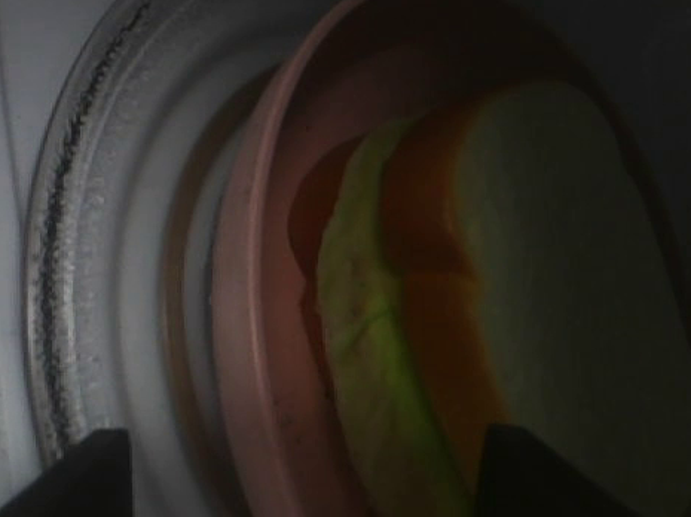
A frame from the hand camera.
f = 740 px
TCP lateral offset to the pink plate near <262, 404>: left 0.008 m
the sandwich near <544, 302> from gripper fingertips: 0.100 m
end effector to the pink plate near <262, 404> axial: 0.032 m
